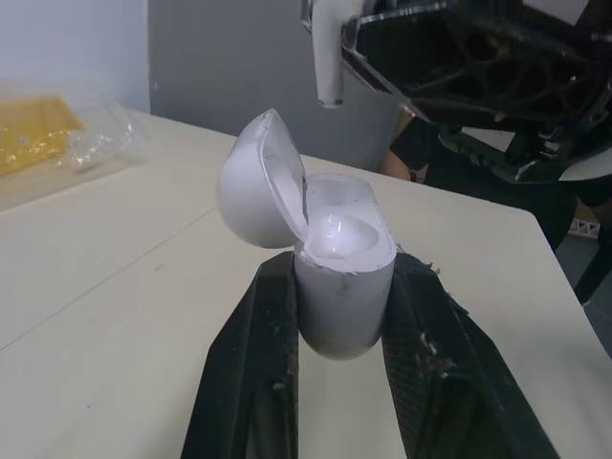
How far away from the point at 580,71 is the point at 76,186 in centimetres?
47.9

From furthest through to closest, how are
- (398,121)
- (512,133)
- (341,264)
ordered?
(398,121) → (512,133) → (341,264)

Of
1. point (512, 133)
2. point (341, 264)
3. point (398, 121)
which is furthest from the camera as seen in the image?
point (398, 121)

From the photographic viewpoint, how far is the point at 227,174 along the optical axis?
7.3 cm

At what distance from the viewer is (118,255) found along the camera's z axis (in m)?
0.319

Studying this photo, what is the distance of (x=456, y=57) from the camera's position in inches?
2.94

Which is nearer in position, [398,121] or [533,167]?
[533,167]

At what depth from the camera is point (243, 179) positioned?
0.233 feet

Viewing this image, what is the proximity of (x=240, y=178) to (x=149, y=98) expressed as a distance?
887 mm

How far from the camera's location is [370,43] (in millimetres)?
75

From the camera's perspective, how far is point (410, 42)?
0.242 feet

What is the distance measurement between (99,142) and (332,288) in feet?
1.745

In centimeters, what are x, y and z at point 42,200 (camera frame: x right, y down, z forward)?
(-28.3, -3.2, 39.2)

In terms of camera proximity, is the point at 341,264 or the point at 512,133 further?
the point at 512,133

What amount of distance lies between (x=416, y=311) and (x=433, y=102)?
0.047m

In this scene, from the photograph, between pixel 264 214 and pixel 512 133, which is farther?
pixel 512 133

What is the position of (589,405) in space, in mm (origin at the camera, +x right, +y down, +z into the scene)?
(187, 117, 245)

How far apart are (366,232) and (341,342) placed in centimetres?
2.4

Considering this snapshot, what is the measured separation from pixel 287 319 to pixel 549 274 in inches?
16.92

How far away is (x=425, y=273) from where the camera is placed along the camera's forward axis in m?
0.076

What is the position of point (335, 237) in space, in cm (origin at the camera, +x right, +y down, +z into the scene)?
(0.6, 0.1, 7.7)

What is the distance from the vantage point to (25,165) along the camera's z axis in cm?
41.5

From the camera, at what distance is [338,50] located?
0.081m
